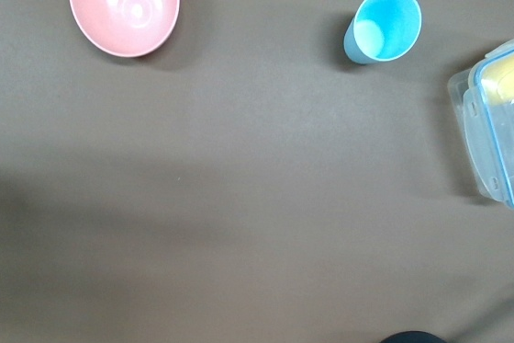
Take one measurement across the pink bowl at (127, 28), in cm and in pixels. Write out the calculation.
Real size ~ 11.4 cm
Edge pixels: (80, 28), (173, 28)
Apparent size = 173 - 80 = 93 px
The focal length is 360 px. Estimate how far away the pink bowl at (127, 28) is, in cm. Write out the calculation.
Depth = focal length * real size / apparent size = 360 * 11.4 / 93 = 44.1 cm
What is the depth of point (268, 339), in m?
0.60
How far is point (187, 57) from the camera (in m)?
0.49
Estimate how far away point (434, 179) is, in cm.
52.1
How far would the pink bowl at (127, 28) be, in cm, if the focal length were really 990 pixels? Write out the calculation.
Depth = focal length * real size / apparent size = 990 * 11.4 / 93 = 121.4 cm
